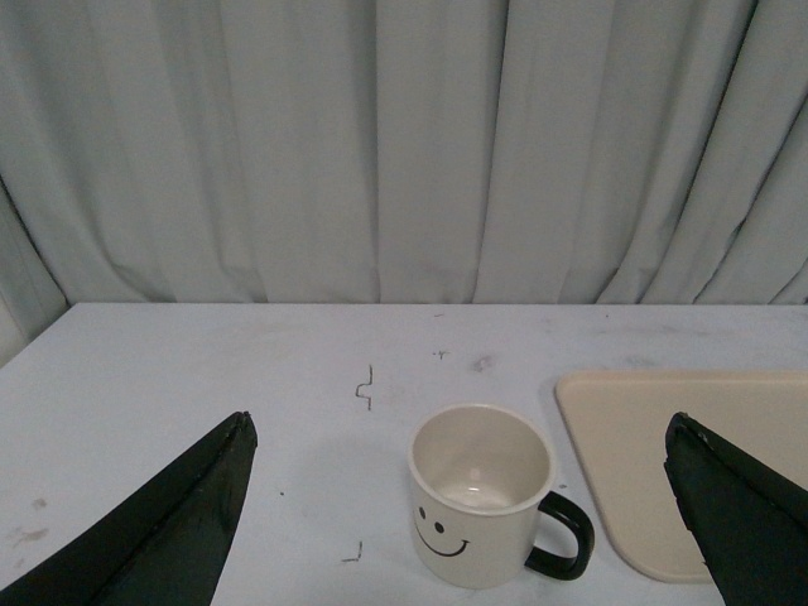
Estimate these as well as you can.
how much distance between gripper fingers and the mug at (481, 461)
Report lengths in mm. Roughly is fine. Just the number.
295

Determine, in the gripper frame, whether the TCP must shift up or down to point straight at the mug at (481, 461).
down

